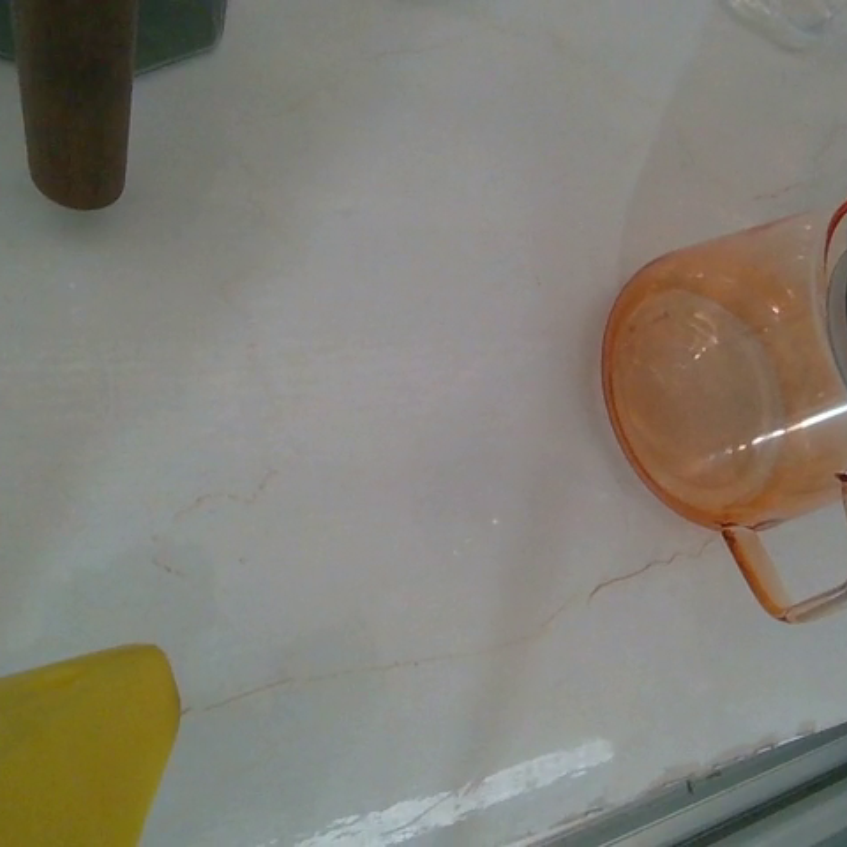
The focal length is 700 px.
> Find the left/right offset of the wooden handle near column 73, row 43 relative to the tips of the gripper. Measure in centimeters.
Left by 8 centimeters.
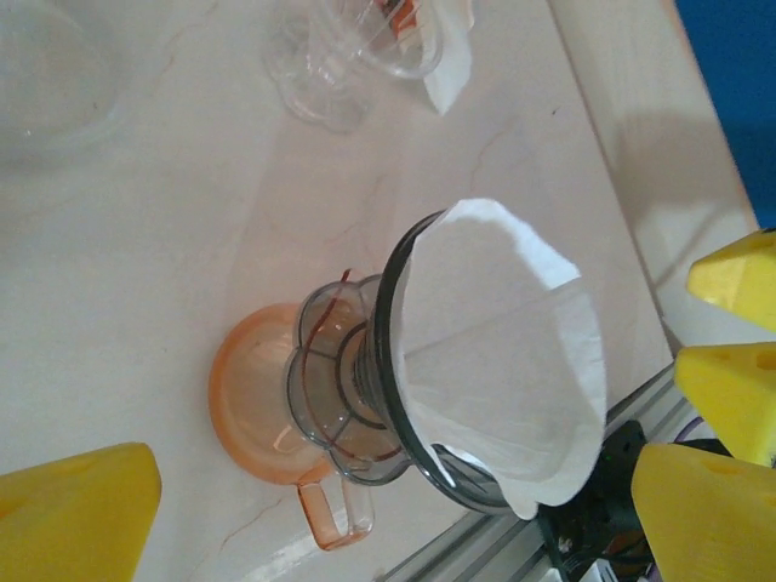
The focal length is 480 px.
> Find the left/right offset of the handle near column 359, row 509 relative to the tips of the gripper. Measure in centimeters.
Left by 2 centimeters.
